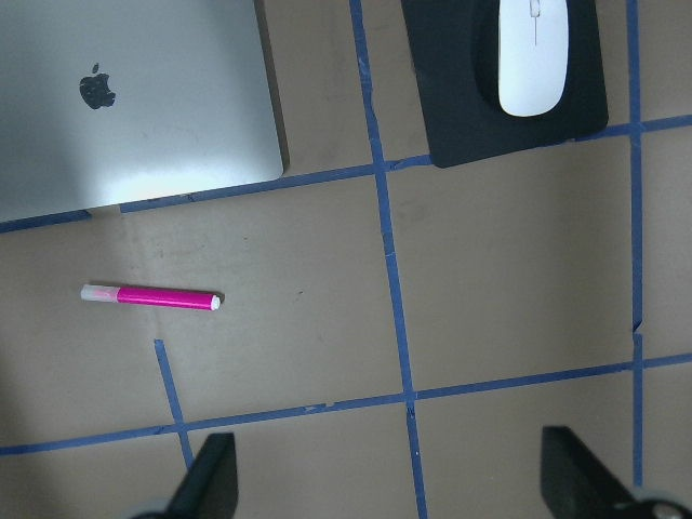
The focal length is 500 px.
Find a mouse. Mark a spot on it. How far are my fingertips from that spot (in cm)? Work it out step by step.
Where the fingertips would meet: at (385, 440), depth ~ 16.0 cm
Mouse: at (532, 26), depth ~ 42.2 cm
Ahead = object depth - fingertip depth = 42.2 - 16.0 = 26.2 cm
Right of the fingertips ~ 14.3 cm
Down from the fingertips ~ -25.4 cm
Total distance = sqrt(ahead**2 + right**2 + down**2) = sqrt(26.2**2 + 14.3**2 + (-25.4)**2) = 39.2 cm
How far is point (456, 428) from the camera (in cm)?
54.0
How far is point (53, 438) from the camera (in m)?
0.545
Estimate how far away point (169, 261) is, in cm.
49.6
